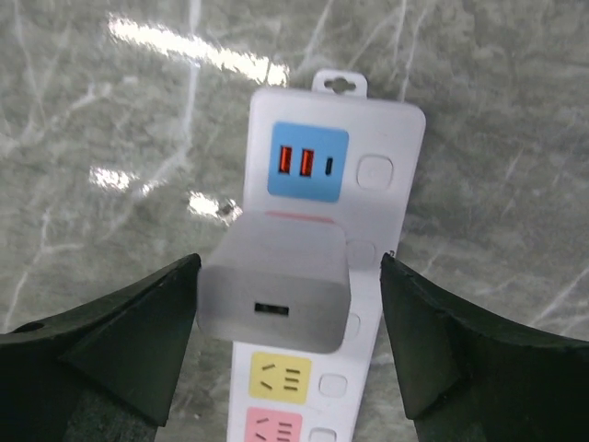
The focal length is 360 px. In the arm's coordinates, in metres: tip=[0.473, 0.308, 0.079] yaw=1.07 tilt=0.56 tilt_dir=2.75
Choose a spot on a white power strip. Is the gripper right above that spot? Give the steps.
White power strip: at (291, 396)
Spot straight below the gripper: (288, 264)
Error right in the image: about -0.004 m
Error up in the image: about -0.100 m
Image right, in the arm's axes = (cos(yaw), sin(yaw)) = (cos(1.07), sin(1.07)) = (0.480, 0.877)
Image up, in the arm's axes = (-sin(yaw), cos(yaw)) = (-0.877, 0.480)
Move = error right * image right + error up * image up = -0.004 * (0.480, 0.877) + (-0.100) * (-0.877, 0.480) = (0.086, -0.052) m
Target = tip + move = (0.473, 0.308) + (0.086, -0.052) = (0.559, 0.256) m
Length of the move = sqrt(0.086^2 + (-0.052)^2) = 0.100 m
Lined up (within 0.02 m)? 0.100 >= 0.02, so no
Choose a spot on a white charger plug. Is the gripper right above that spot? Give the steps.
White charger plug: at (274, 280)
Spot straight below the gripper: (288, 264)
Error right in the image: about -0.002 m
Error up in the image: about 0.006 m (as if seen from straight overhead; perspective puts the point's pixel below the landing spot)
Image right, in the arm's axes = (cos(yaw), sin(yaw)) = (cos(1.07), sin(1.07)) = (0.480, 0.877)
Image up, in the arm's axes = (-sin(yaw), cos(yaw)) = (-0.877, 0.480)
Move = error right * image right + error up * image up = -0.002 * (0.480, 0.877) + 0.006 * (-0.877, 0.480) = (-0.006, 0.001) m
Target = tip + move = (0.473, 0.308) + (-0.006, 0.001) = (0.467, 0.309) m
Length of the move = sqrt((-0.006)^2 + 0.001^2) = 0.006 m
Lined up (within 0.02 m)? 0.006 < 0.02, so yes
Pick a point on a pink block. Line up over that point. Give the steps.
Pink block: at (269, 425)
Spot straight below the gripper: (288, 264)
Error right in the image: about -0.018 m
Error up in the image: about -0.125 m
Image right, in the arm's axes = (cos(yaw), sin(yaw)) = (cos(1.07), sin(1.07)) = (0.480, 0.877)
Image up, in the arm's axes = (-sin(yaw), cos(yaw)) = (-0.877, 0.480)
Move = error right * image right + error up * image up = -0.018 * (0.480, 0.877) + (-0.125) * (-0.877, 0.480) = (0.101, -0.076) m
Target = tip + move = (0.473, 0.308) + (0.101, -0.076) = (0.574, 0.232) m
Length of the move = sqrt(0.101^2 + (-0.076)^2) = 0.126 m
Lined up before moving (within 0.02 m)? 0.126 >= 0.02, so no
